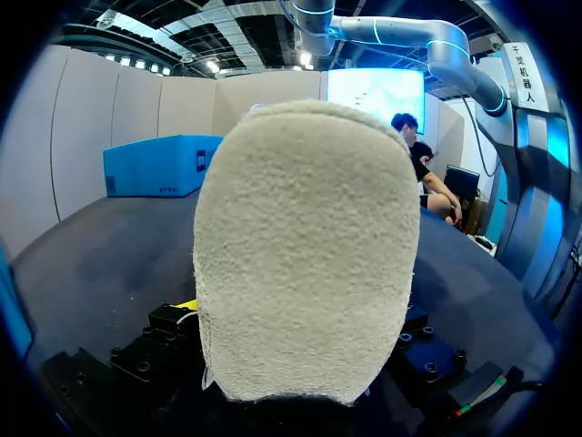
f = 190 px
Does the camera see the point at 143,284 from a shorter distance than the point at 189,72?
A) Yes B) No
A) Yes
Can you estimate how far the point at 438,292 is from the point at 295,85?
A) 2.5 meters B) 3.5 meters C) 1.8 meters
A) 2.5 meters
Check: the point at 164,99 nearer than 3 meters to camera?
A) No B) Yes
B) Yes
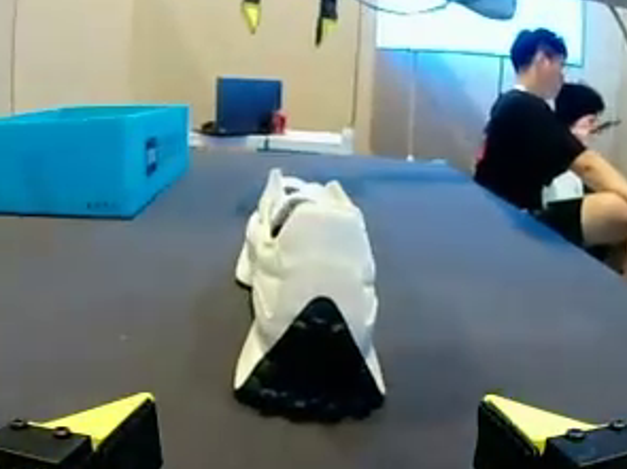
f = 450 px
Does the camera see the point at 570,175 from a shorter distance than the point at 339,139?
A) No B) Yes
B) Yes
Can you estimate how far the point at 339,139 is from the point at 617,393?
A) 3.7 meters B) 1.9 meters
B) 1.9 meters
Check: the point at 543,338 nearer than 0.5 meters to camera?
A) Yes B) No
A) Yes
